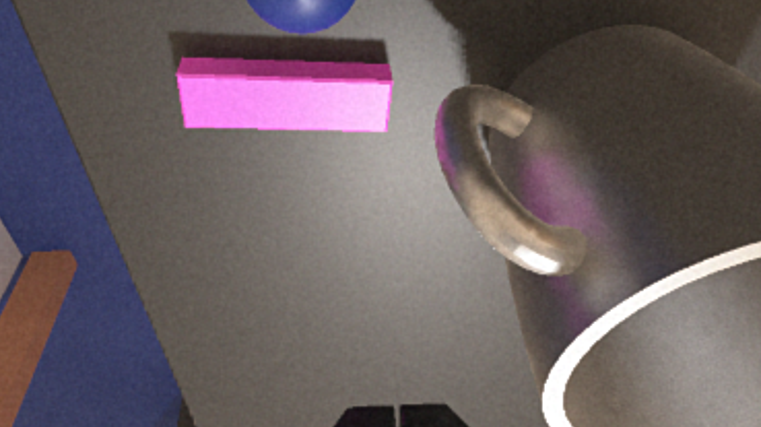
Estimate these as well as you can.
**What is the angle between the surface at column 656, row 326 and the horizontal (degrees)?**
86°

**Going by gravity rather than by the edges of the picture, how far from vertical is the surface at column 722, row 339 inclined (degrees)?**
4°

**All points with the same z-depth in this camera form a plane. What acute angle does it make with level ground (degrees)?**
43°

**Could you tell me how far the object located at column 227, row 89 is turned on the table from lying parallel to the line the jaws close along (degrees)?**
4°

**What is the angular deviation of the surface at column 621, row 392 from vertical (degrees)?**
2°

